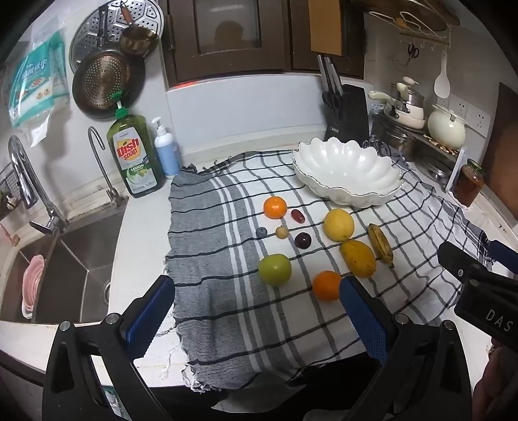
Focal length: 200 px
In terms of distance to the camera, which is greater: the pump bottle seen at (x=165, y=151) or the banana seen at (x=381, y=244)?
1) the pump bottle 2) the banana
1)
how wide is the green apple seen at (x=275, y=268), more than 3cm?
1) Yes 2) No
1)
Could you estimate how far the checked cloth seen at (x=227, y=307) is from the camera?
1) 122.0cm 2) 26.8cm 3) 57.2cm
2)
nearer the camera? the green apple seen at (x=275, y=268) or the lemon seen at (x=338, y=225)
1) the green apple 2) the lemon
1)
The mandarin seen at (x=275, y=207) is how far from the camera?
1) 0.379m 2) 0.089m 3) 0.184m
1)
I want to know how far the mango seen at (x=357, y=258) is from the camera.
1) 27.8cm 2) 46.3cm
1)
